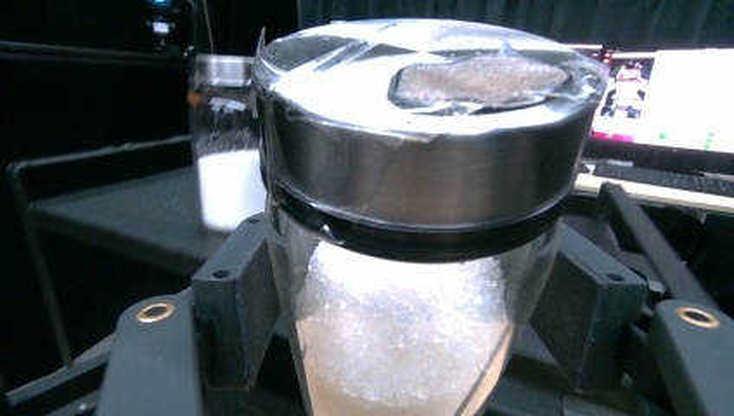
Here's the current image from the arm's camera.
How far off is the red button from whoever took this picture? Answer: I don't see any red button in this image.
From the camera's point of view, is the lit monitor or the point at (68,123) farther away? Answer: The more distant is the lit monitor.
